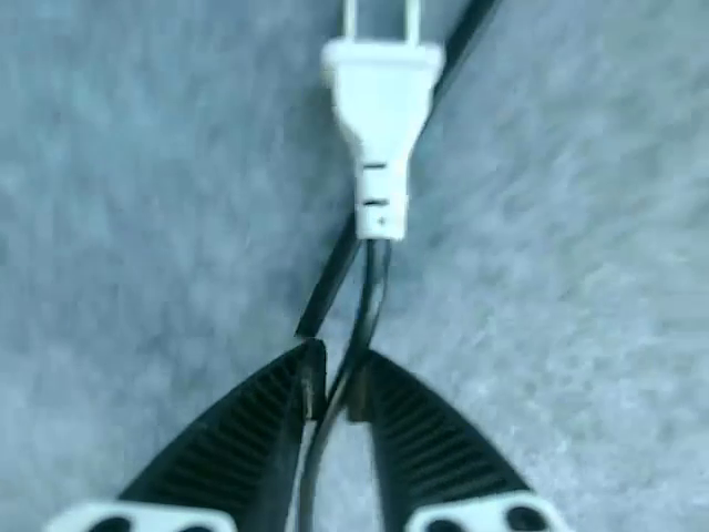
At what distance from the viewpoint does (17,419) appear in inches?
5.16

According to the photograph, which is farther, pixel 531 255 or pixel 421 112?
pixel 531 255

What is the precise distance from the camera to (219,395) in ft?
0.44

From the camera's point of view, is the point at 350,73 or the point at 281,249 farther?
the point at 281,249

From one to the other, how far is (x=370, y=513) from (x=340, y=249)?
8.2 cm

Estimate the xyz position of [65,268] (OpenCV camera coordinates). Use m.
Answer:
(-0.072, 0.001, 0.119)

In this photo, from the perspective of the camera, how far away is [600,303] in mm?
131

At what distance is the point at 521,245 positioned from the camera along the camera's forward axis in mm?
125

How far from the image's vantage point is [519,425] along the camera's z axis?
0.14 m

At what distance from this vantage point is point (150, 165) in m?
0.11

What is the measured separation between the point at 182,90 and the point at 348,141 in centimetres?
3.9

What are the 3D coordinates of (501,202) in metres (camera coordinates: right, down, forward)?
(0.033, -0.016, 0.121)

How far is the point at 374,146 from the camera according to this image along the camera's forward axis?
101 millimetres

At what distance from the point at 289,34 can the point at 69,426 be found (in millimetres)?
114

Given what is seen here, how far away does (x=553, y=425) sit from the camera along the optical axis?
0.14 meters

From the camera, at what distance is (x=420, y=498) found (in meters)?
0.08

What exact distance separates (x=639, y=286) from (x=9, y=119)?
0.507ft

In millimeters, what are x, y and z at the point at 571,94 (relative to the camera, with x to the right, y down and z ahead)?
(47, -39, 115)

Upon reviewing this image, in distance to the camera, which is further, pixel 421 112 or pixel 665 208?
pixel 665 208

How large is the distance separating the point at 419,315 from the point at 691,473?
10.2 cm

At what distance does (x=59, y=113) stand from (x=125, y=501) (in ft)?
0.27
